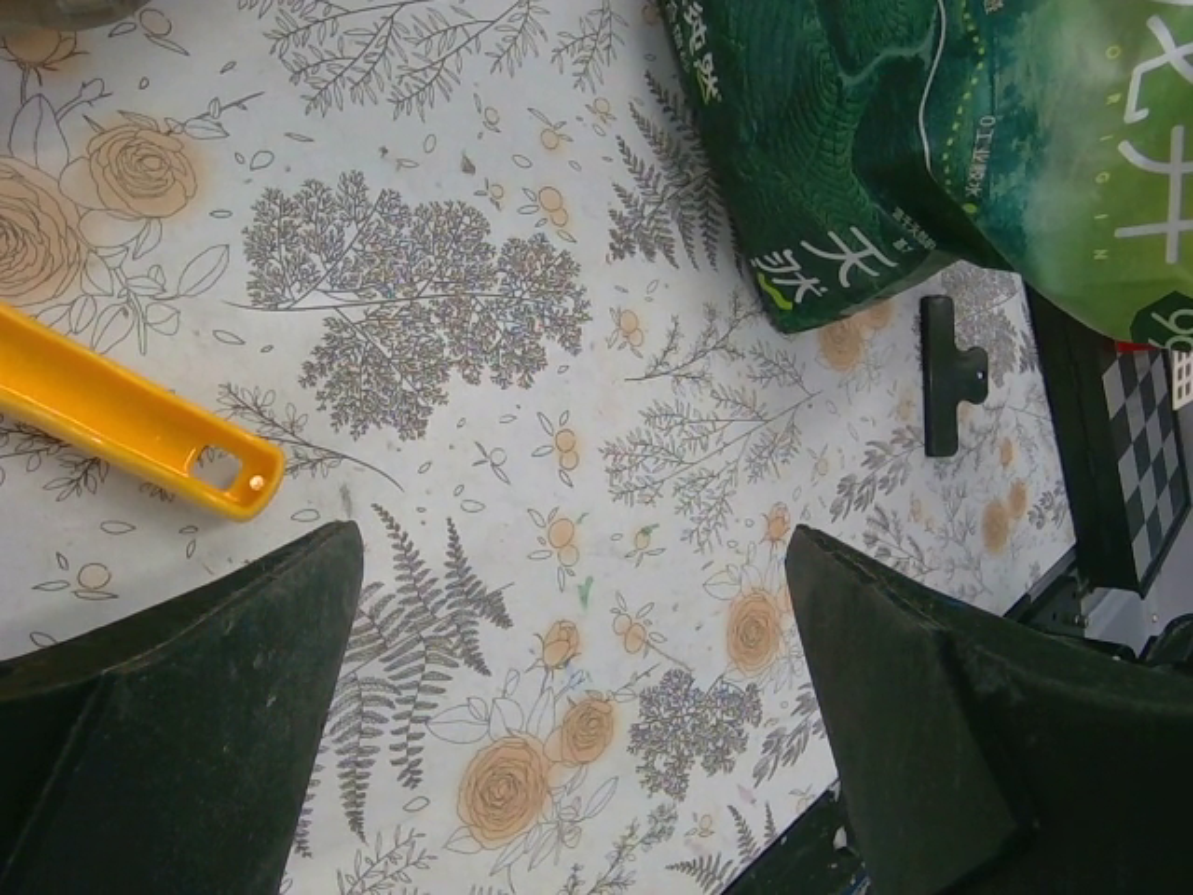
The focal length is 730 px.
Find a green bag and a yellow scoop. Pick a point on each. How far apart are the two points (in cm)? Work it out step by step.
Green bag: pixel (891, 138), depth ≈ 26.4 cm
Yellow scoop: pixel (60, 386), depth ≈ 18.3 cm
Offset across the image ≈ 26.4 cm
Depth offset = 26.4 - 18.3 = 8.1 cm
Distance = √(offset across the image² + depth offset²) = √(26.4² + 8.1²) = 27.6 cm
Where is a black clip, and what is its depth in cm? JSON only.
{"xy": [955, 373], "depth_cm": 46.0}
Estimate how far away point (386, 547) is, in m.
0.25
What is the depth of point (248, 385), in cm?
22.4
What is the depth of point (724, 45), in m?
0.29
